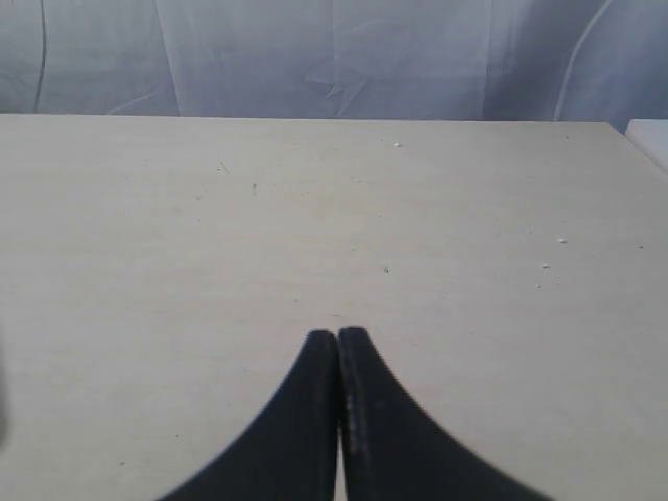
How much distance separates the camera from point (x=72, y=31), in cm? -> Roughly 76.5 cm
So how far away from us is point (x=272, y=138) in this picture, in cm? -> Roughly 64.4 cm
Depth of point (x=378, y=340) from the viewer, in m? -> Roughly 0.362 m
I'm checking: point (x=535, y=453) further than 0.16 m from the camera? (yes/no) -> Yes
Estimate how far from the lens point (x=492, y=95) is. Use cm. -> Roughly 79.5 cm
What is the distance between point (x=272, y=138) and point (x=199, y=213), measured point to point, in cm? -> Roughly 18.5 cm
